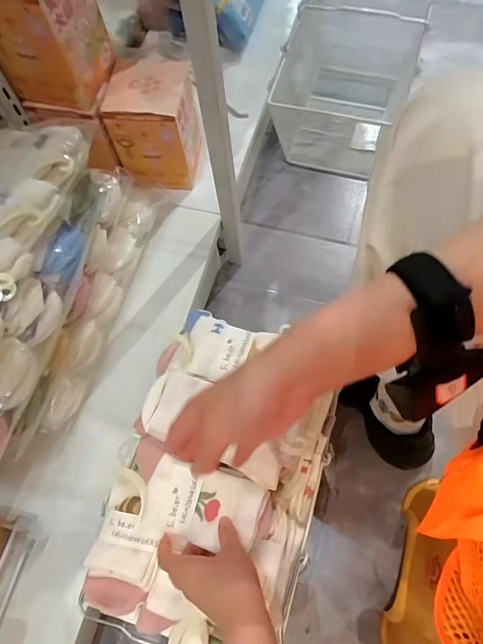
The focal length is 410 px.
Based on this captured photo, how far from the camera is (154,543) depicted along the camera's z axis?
16.87 inches

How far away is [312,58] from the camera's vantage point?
966 millimetres

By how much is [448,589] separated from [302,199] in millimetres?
735

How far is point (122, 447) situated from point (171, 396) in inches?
7.34

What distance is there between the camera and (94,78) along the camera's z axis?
0.630 m

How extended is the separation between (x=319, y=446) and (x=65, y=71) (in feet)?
1.908

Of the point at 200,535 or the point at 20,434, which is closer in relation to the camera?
the point at 200,535

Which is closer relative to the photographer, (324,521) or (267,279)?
(324,521)

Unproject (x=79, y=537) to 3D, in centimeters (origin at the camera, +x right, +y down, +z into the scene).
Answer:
(-21.1, 28.3, 50.9)

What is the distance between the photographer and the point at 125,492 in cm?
46.1

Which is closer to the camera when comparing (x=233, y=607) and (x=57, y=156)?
(x=233, y=607)

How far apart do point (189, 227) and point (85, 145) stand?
22.1 centimetres

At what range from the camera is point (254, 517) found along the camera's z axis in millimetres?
392

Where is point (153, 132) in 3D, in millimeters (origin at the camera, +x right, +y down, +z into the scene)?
(-127, -272, 646)

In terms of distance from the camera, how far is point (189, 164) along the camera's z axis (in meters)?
0.705

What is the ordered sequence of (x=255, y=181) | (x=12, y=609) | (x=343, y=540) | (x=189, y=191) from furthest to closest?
(x=255, y=181)
(x=189, y=191)
(x=343, y=540)
(x=12, y=609)

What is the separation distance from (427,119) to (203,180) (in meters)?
0.477

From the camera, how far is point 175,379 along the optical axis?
44.5 centimetres

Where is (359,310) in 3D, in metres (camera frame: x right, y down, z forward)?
(0.071, -0.005, 0.243)

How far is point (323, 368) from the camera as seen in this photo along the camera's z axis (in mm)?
245

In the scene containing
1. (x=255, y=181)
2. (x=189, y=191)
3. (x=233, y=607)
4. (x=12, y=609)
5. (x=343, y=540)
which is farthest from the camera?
(x=255, y=181)

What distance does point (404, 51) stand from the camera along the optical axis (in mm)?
1089

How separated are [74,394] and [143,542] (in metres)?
0.234
